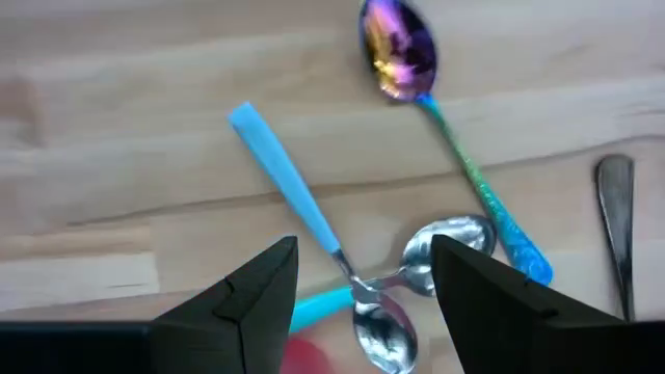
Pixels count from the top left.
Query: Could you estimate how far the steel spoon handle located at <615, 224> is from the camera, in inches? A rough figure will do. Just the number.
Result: 7
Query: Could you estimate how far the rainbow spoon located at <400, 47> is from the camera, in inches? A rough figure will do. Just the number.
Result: 6
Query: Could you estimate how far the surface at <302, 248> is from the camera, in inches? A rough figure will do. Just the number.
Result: 7
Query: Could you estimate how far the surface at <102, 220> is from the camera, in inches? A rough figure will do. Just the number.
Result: 7
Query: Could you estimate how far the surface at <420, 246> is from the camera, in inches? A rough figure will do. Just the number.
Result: 7
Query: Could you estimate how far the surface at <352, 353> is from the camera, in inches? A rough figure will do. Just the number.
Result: 8
